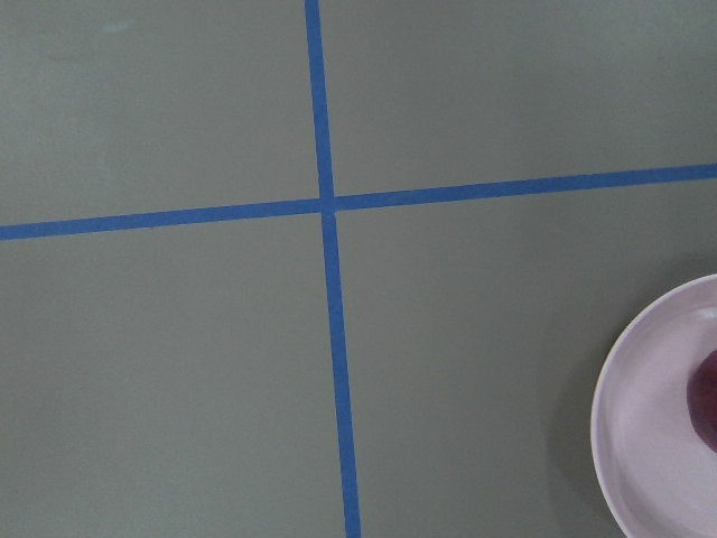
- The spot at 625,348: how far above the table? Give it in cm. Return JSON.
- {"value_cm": 2.2}
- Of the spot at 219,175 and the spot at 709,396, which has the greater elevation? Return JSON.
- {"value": "spot at 709,396"}
